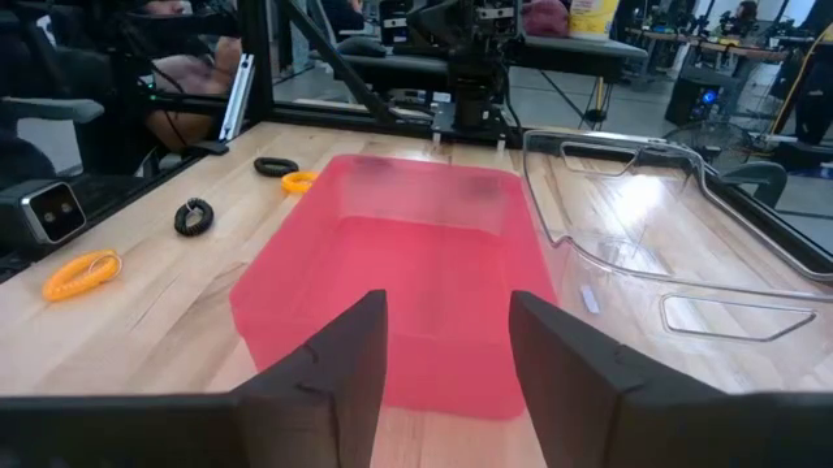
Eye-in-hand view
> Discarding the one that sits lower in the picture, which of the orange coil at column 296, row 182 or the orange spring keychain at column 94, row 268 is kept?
The orange coil
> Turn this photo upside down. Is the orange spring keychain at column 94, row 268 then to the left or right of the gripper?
Right
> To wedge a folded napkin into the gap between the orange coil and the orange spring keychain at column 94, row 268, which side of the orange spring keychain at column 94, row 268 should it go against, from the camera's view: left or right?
Right
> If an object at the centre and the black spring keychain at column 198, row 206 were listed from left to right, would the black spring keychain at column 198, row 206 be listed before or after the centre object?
Before
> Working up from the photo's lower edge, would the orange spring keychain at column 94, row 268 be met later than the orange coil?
No
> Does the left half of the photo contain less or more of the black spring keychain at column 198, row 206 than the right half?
More
